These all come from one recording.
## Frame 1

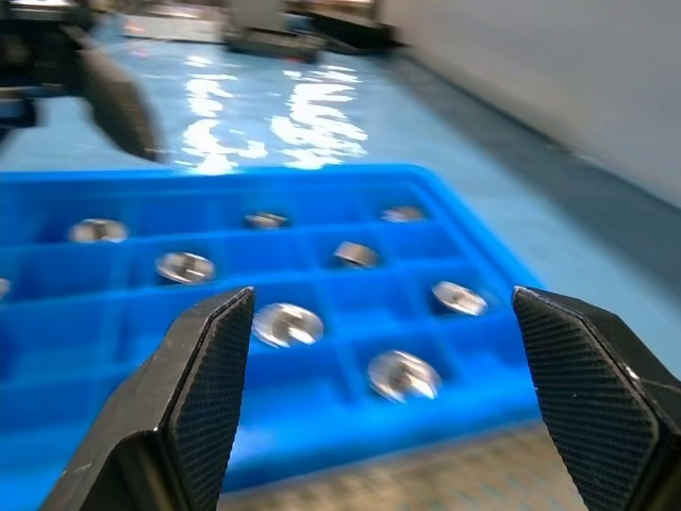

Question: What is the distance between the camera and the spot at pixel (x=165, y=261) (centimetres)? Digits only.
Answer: 25.1

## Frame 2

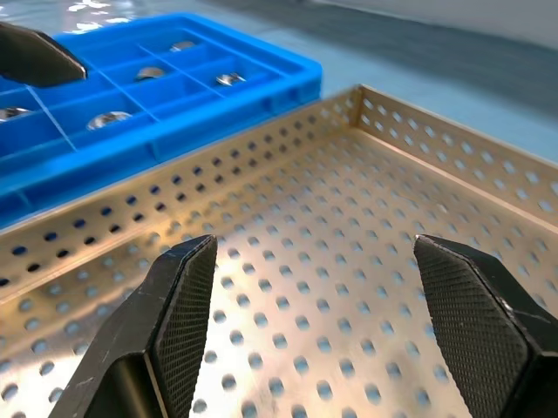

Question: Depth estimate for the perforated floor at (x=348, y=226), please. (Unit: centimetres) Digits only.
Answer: 21.8

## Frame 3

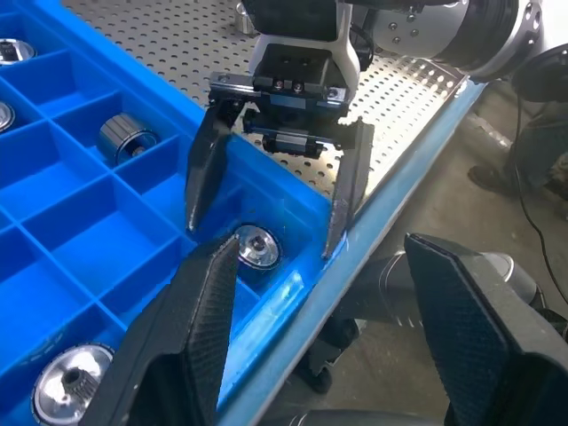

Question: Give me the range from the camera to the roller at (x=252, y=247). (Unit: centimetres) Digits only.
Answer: 21.0

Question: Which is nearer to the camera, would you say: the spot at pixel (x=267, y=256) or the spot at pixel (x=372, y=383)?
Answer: spot at pixel (x=267, y=256)

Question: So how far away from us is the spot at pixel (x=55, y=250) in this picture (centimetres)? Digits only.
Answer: 19.5

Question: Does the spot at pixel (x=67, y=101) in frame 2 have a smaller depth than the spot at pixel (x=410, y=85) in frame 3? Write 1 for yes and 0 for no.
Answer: 1

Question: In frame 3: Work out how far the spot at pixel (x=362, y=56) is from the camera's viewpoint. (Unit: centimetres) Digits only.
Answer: 20.7

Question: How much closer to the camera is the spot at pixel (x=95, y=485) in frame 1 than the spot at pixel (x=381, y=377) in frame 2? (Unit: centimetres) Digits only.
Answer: 9.7

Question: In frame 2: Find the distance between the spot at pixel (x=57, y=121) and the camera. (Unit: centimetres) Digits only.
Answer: 25.5

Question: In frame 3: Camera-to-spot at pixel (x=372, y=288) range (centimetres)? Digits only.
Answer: 47.8

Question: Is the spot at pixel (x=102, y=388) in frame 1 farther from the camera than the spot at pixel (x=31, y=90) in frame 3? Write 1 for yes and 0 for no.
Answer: 0

